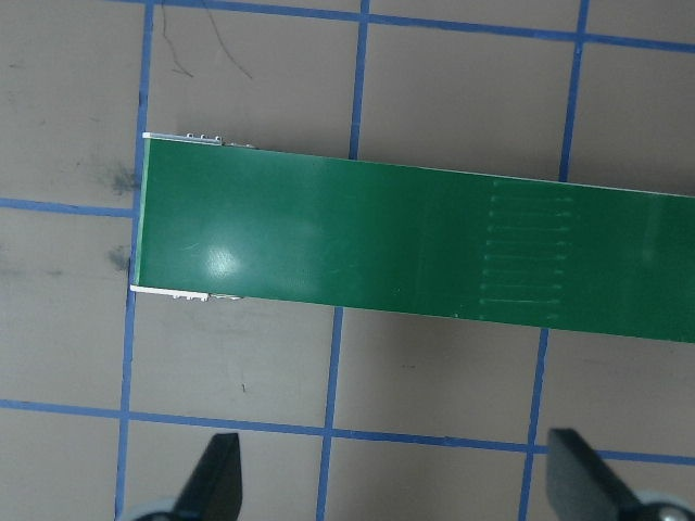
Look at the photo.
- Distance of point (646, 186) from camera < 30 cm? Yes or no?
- No
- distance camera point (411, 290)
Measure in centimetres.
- About 50.7 cm
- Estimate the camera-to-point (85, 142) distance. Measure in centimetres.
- About 57.1 cm
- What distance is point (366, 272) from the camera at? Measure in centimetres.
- About 50.6 cm
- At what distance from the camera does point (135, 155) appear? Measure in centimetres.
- About 57.2 cm
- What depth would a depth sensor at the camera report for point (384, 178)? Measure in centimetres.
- About 50.1 cm
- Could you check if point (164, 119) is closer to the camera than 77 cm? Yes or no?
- Yes
